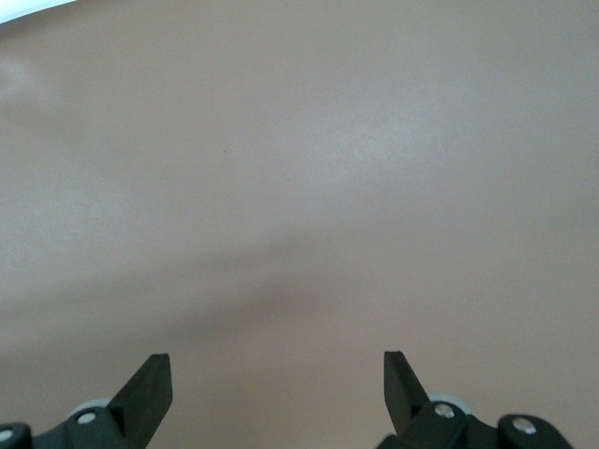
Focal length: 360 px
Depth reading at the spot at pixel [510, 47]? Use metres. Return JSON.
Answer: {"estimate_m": 0.543}
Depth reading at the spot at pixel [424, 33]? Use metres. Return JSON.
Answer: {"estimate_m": 0.547}
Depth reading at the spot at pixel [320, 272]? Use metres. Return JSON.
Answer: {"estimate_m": 0.601}
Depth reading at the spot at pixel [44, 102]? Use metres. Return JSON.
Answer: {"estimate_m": 0.583}
